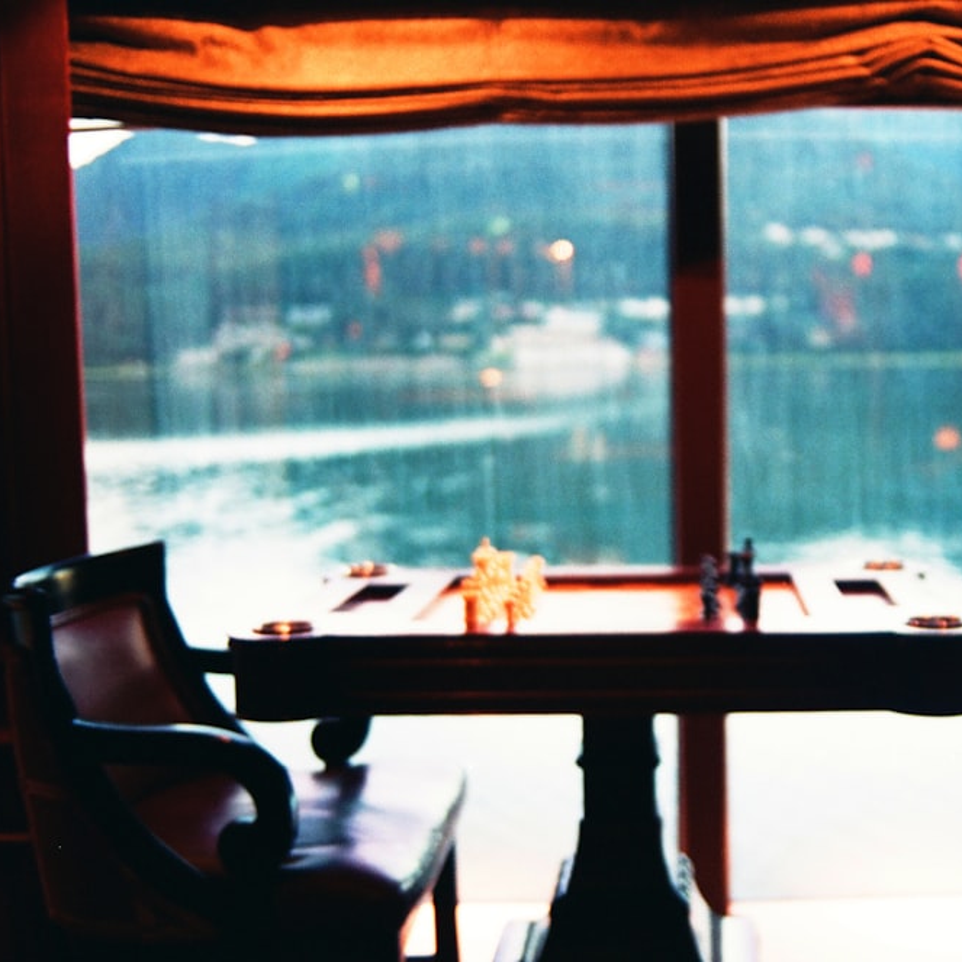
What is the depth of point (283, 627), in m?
2.445
